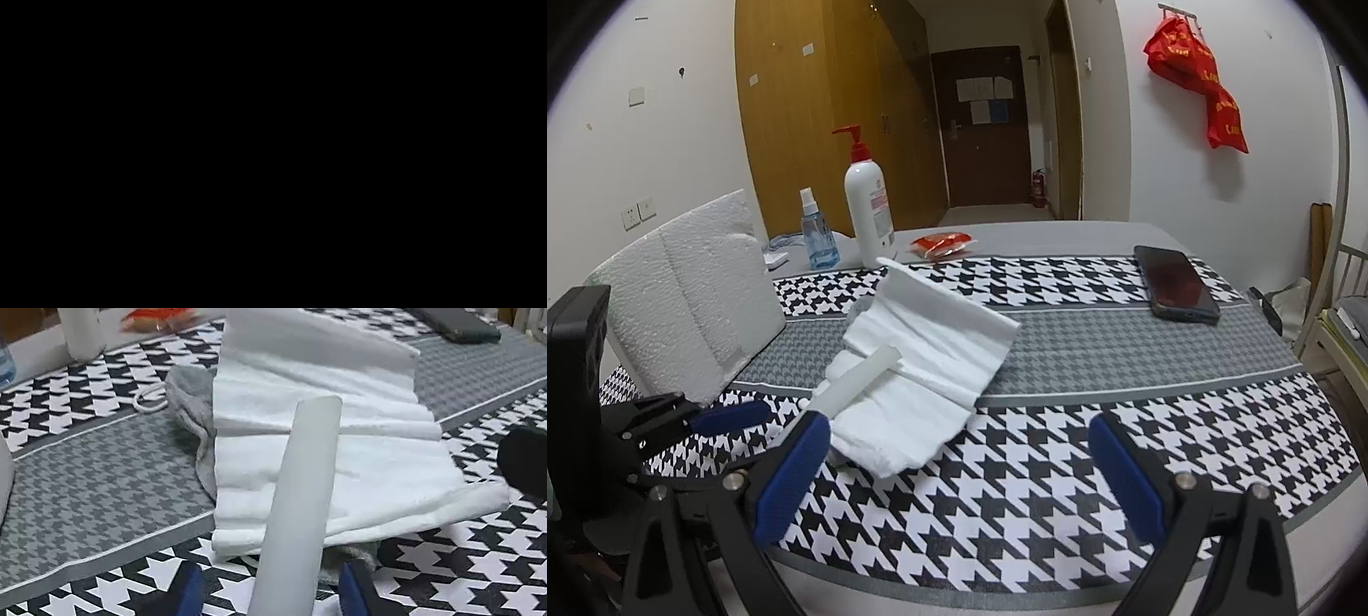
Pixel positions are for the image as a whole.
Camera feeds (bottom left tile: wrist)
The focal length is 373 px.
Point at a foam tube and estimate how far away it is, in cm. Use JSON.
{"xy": [298, 518], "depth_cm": 13.5}
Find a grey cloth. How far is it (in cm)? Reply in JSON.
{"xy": [189, 397], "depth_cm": 19.6}
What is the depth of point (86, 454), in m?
0.205
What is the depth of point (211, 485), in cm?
17.9
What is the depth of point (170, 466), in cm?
19.5
